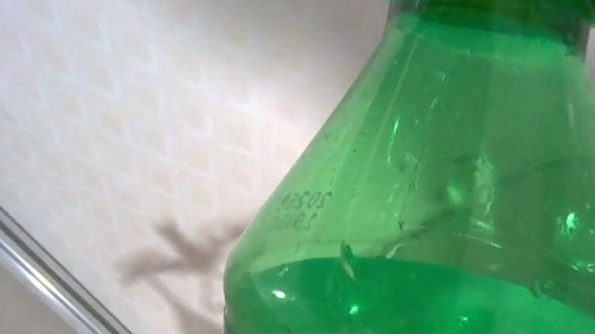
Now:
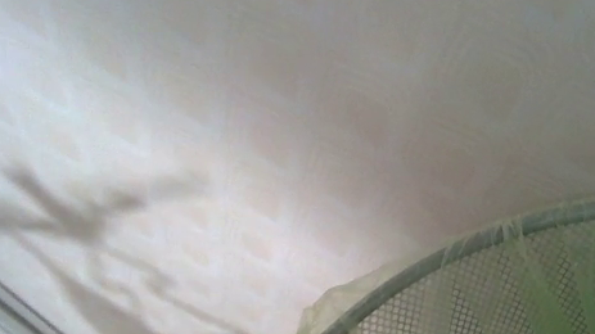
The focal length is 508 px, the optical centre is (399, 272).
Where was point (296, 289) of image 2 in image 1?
hidden
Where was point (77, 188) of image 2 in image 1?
[205, 229]
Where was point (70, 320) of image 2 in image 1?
out of view
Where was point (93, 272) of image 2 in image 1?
[204, 299]
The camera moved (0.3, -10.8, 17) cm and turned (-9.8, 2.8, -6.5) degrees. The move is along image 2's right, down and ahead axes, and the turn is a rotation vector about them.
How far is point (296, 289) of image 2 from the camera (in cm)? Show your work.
In image 1: hidden, so can't triangulate
Depth ~ 37.2 cm
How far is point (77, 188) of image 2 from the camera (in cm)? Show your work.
In image 1: (205, 229)
Lens distortion: small
Without the rotation = (205, 229) rotated by (9.8, -2.8, 6.5) degrees = (180, 113)
Parallax in x = 180 - 77 = 103 px
Pixels from centre = 180 - 399 = -219 px
Depth = (focal length * move right - pixels from centre * move ahead) / parallax = (508 * 0.3 - (-219) * 17) / 103 = (152.4 - (-3723)) / 103 = 3875.4 / 103 = 37.6 cm
